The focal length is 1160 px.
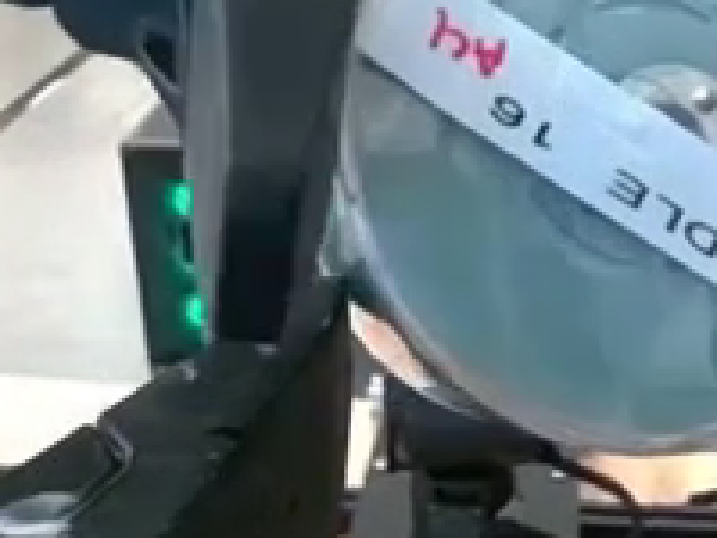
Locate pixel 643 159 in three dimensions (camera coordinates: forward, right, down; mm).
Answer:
(84, 21, -8)

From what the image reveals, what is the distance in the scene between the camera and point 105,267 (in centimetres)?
285.4

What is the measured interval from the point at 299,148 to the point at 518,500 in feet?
1.972

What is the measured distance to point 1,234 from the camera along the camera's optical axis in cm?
300.3

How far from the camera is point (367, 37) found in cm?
8.8

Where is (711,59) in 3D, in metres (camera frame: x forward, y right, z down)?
(0.087, 0.027, -0.016)

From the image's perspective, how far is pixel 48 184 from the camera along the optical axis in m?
3.263

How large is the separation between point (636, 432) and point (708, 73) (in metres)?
0.028

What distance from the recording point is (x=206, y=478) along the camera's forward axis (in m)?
0.072

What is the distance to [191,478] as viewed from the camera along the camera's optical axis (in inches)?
2.83

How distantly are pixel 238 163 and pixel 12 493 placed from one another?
0.102 feet

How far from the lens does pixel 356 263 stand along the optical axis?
0.091 metres

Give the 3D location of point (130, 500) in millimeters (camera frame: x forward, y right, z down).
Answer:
(69, -13, 13)

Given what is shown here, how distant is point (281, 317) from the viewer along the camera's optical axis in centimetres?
9.5

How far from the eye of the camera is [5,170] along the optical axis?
132.55 inches
